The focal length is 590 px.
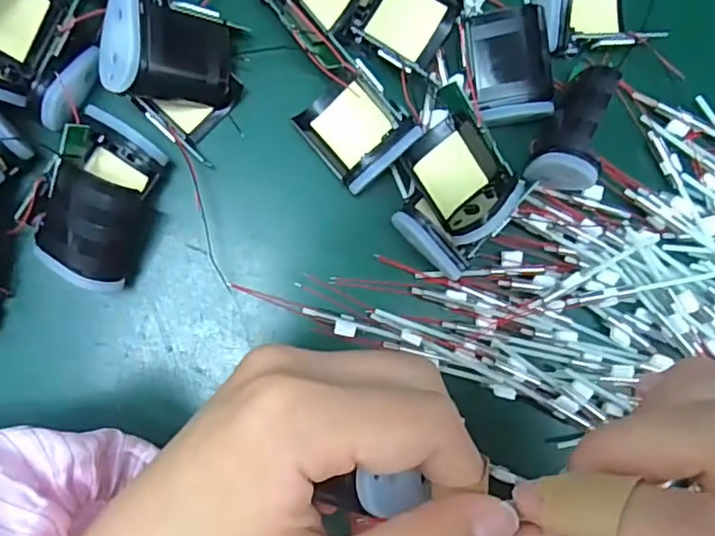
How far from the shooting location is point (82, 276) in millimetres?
216

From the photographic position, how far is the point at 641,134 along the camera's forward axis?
263 mm

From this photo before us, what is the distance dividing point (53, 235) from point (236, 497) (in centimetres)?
14.0

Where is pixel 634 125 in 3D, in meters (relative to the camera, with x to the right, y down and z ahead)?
(0.121, -0.062, 0.264)

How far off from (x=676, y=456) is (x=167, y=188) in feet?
0.65

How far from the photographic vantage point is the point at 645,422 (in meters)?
0.14

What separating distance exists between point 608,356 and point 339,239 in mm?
127

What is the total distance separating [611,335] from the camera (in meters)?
0.25

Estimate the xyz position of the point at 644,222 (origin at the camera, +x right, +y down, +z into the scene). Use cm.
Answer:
(12.4, -1.9, 25.7)

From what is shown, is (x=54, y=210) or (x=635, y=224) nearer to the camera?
(x=54, y=210)

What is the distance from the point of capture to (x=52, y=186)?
0.723ft

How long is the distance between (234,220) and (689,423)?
7.18 inches

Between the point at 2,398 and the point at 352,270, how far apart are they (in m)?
0.15

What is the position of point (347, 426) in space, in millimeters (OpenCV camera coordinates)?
(-2, 36, 132)

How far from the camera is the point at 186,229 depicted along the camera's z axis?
0.24 metres

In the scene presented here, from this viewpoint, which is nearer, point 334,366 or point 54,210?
point 334,366

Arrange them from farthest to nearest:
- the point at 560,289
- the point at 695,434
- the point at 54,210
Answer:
the point at 560,289
the point at 54,210
the point at 695,434

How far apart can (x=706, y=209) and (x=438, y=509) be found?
0.20 meters

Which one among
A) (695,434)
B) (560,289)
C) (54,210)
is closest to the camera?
(695,434)

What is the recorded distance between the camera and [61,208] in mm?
218

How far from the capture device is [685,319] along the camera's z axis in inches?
9.56

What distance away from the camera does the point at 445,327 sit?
246 millimetres

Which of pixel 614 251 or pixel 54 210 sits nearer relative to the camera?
pixel 54 210
